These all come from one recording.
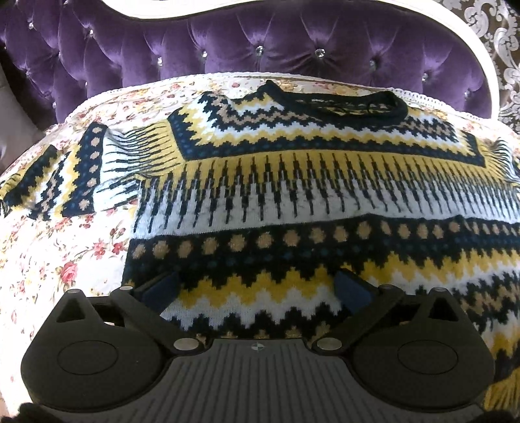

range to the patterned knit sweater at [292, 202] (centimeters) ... 17.0
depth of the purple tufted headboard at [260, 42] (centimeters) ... 30.6
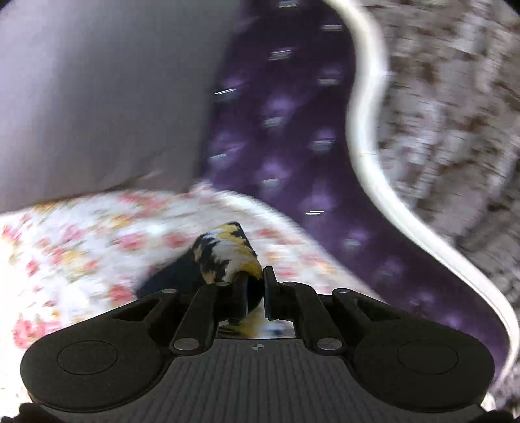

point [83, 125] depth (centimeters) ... 17.1
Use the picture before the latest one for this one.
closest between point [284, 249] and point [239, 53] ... point [284, 249]
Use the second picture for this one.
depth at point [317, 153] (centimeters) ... 41.3
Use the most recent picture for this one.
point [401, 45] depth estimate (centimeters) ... 34.0
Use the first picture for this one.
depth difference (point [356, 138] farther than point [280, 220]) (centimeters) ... 6.0
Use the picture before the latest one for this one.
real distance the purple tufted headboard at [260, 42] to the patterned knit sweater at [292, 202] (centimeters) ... 29.5
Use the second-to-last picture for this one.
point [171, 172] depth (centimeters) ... 19.6
